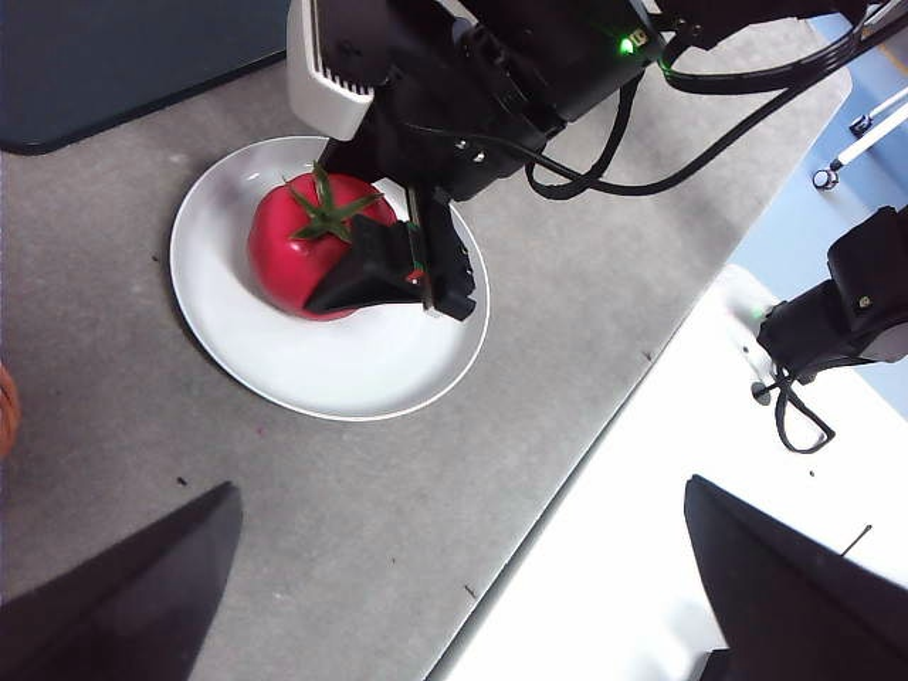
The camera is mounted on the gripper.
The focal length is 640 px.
Q: Determine if the end effector, advanced 0.5m along its pointing direction, would still be short of the glossy red tomato at column 288, row 254.
A: No.
Q: how far is the hand from the grey-white plate at column 327, row 376 at the finger tips
A: Approx. 0.251m.
Q: gripper to the glossy red tomato at column 288, row 254: go left or go right?
A: Left.
Q: Where is the flat black tray at column 128, row 57 left-right relative to the gripper fingers, and how far?
A: Left by 0.203m.
Q: Report the distance the flat black tray at column 128, row 57 lies ahead of the fingertips along the gripper's heading.
A: Approx. 0.320m.
